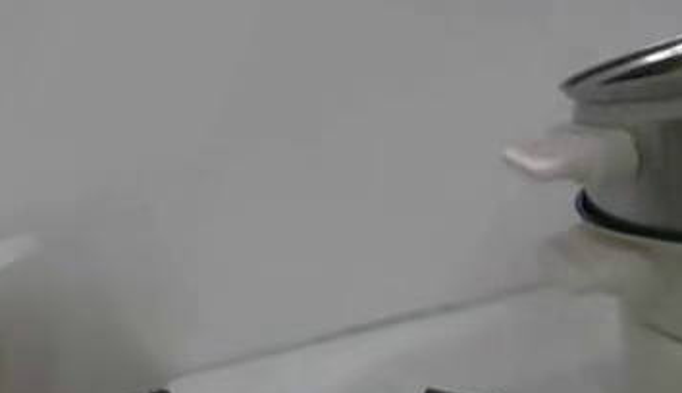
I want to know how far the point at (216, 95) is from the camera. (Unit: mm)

649 millimeters

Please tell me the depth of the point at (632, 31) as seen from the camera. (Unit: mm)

647 millimeters

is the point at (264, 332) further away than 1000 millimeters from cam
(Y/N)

N

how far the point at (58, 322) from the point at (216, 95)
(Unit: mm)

316 millimeters

